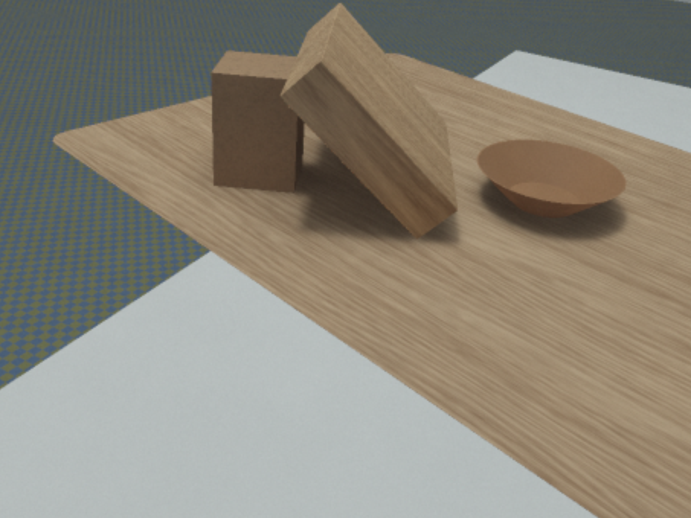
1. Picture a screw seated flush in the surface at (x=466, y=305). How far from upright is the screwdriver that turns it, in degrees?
approximately 0 deg
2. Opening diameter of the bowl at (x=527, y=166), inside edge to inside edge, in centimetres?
approximately 11.0 cm
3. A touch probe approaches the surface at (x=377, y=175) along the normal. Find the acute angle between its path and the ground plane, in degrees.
approximately 0 deg
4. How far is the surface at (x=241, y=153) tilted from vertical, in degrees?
approximately 0 deg
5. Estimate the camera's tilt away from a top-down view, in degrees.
approximately 57 deg
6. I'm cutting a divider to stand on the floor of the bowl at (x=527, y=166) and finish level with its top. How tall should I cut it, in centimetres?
approximately 2.5 cm
